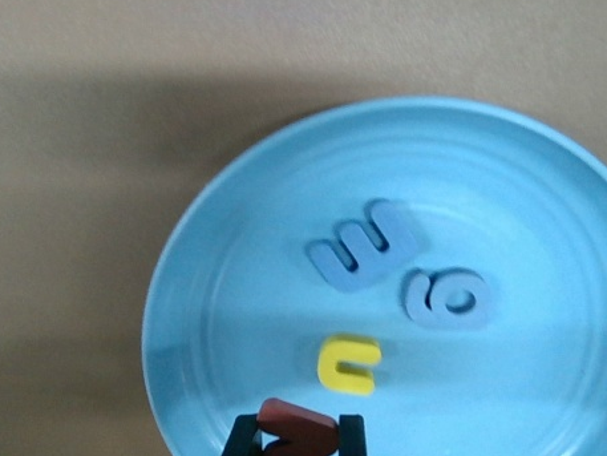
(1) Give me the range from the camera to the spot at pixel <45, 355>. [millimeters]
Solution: ~223 millimeters.
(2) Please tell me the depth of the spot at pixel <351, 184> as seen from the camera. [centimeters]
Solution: ~18.9 centimeters.
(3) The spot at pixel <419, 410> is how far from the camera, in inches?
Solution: ~8.4 inches.
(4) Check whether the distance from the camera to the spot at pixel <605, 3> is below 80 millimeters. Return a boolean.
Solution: False
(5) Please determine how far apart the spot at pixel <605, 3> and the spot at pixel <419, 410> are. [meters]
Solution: ~0.169 meters.
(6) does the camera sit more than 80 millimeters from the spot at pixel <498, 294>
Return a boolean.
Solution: True
